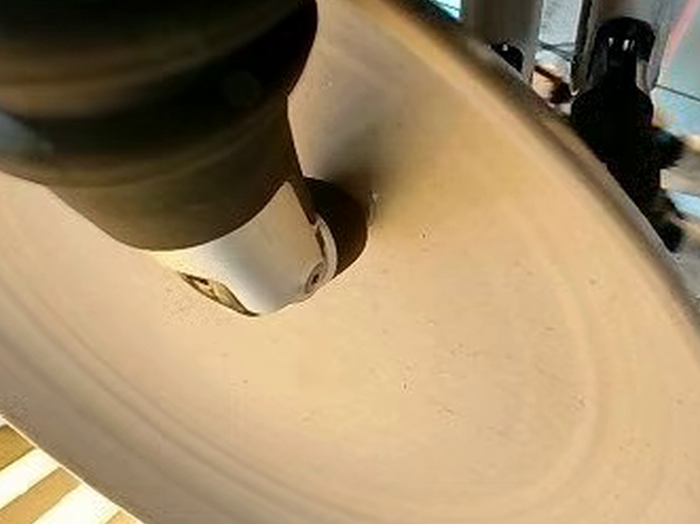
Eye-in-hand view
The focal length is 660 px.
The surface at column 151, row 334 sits 19 cm from the camera.
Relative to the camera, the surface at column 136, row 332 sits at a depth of 19 cm.
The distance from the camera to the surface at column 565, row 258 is 10 cm.
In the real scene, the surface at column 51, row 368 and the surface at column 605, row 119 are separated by 17 cm, point to point.
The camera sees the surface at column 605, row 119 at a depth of 14 cm.
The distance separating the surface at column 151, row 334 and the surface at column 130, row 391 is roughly 3 cm.
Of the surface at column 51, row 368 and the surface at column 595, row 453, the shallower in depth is the surface at column 595, row 453.
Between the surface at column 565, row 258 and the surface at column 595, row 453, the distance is 5 cm.
